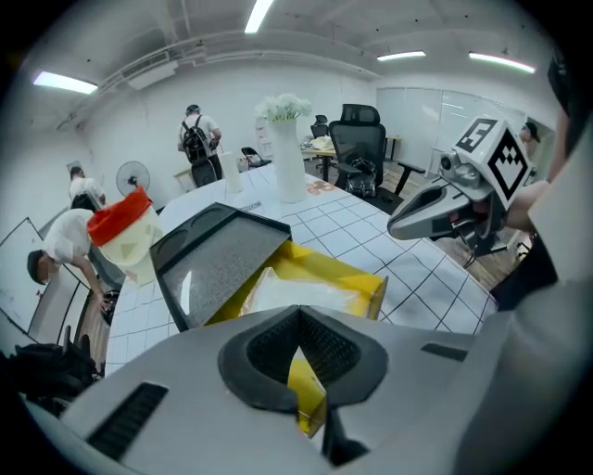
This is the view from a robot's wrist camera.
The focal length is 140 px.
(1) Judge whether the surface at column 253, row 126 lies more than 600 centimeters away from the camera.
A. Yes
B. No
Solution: B
